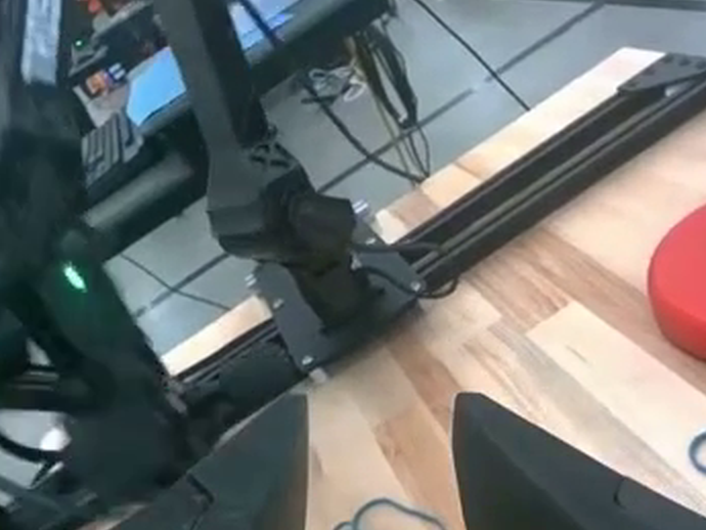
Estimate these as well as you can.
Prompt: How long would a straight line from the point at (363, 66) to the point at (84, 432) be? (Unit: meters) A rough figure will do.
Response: Estimated: 1.26 meters.

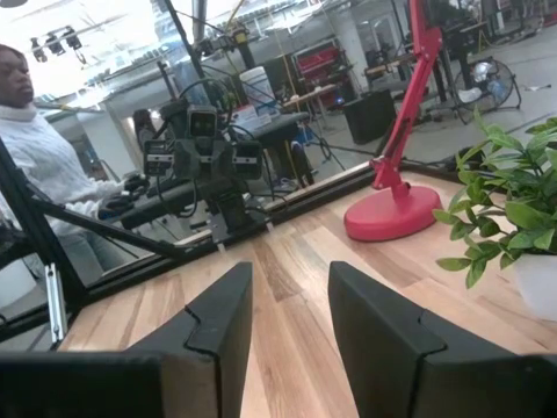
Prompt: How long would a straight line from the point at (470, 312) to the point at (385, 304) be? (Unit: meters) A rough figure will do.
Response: Estimated: 0.33 meters.

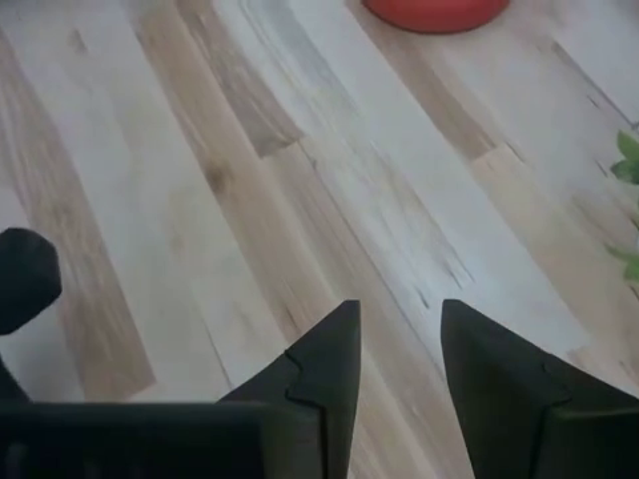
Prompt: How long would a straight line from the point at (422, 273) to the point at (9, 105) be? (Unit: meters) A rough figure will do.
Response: Estimated: 0.37 meters.

